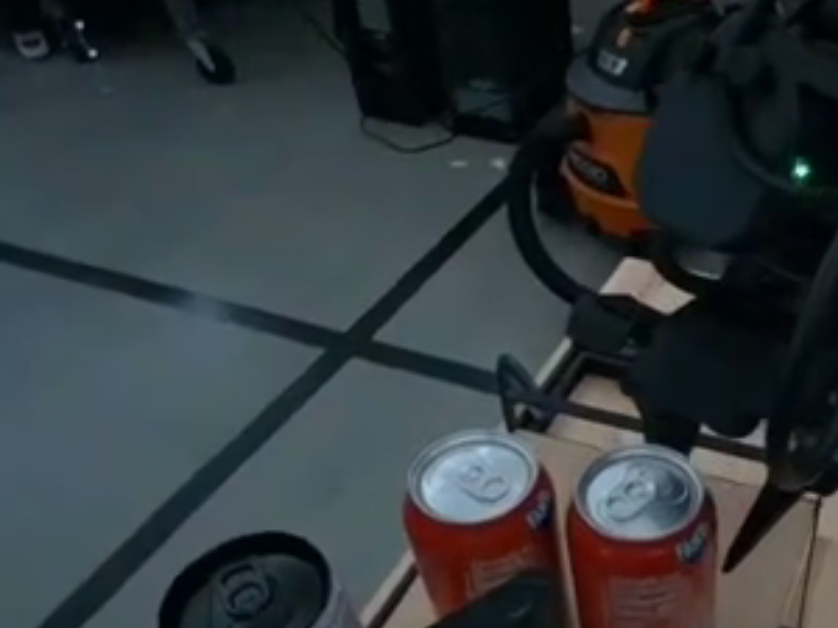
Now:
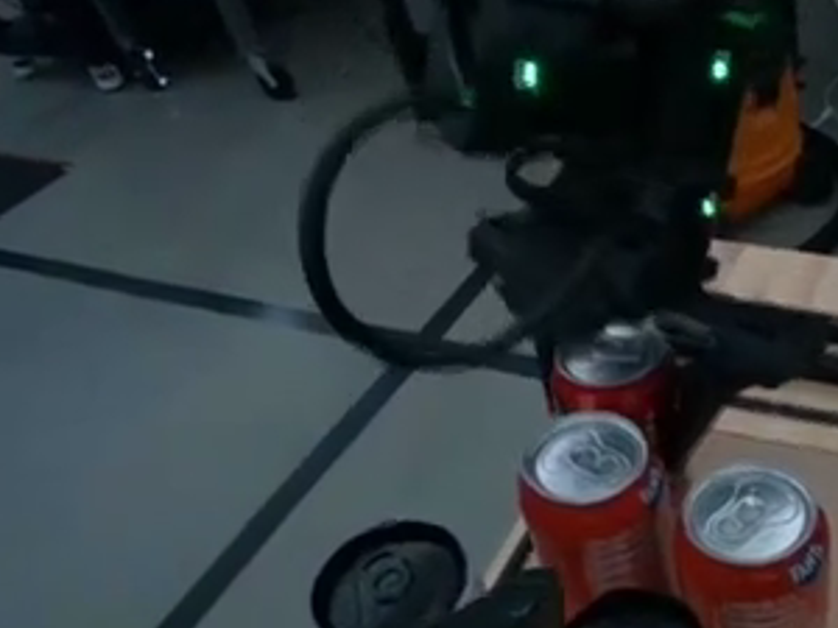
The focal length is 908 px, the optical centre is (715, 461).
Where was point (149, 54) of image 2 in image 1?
[80, 25]
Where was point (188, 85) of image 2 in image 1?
[119, 60]
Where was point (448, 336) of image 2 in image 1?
[377, 339]
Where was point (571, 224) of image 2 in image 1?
moved
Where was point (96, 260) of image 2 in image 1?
[5, 235]
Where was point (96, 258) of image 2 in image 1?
[5, 232]
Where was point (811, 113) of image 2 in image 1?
hidden
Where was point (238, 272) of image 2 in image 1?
[159, 258]
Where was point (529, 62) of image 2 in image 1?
moved
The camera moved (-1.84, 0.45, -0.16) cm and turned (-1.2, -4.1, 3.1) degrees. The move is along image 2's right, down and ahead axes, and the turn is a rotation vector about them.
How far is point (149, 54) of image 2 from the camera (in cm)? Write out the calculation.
Match in image 1: (80, 25)
Lens distortion: too large to triangulate
Estimated depth: about 340.4 cm
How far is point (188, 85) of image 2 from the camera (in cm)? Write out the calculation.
Match in image 1: (119, 60)
Lens distortion: too large to triangulate
Estimated depth: about 338.5 cm
